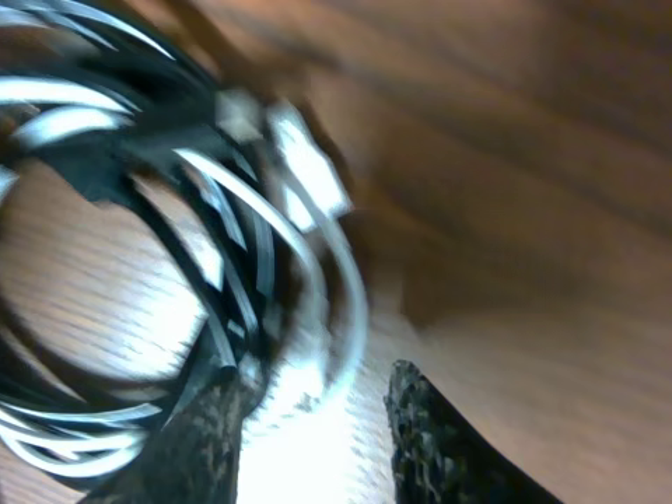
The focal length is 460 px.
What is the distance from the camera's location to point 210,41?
0.104 meters

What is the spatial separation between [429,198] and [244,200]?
0.143ft

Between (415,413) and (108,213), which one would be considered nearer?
(415,413)

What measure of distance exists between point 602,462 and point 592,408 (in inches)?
0.60

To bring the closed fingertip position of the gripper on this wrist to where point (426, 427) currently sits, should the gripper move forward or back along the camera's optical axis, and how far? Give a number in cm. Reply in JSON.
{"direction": "back", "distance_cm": 1.9}

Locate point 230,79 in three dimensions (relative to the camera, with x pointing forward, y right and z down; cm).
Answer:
(10.6, -2.5, -4.1)

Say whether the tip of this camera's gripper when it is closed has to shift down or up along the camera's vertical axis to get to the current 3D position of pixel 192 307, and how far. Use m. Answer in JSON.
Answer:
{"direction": "up", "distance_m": 0.020}

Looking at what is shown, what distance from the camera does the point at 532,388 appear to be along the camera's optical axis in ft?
0.379

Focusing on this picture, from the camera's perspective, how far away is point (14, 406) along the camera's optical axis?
0.408ft

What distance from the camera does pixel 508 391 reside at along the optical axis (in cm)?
11.6

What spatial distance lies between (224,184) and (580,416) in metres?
0.104

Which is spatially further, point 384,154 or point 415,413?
point 384,154

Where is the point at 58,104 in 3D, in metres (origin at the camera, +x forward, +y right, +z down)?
(0.107, -0.069, -0.037)

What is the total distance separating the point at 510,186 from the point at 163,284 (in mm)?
89

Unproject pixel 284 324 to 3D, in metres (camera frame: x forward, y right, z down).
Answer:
(0.117, -0.013, 0.019)

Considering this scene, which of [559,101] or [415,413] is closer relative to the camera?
[415,413]

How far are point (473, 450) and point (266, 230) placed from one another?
0.218ft

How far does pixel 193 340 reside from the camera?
0.120m

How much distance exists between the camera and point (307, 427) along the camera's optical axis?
0.122 m

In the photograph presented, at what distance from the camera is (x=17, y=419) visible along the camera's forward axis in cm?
12.4

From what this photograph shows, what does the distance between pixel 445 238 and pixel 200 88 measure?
0.223 feet

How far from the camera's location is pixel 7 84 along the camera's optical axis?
10.5 cm

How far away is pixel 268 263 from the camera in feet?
0.370

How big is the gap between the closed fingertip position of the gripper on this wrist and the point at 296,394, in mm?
26

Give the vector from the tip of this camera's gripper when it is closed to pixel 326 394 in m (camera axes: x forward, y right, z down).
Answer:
(0.025, 0.004, 0.003)
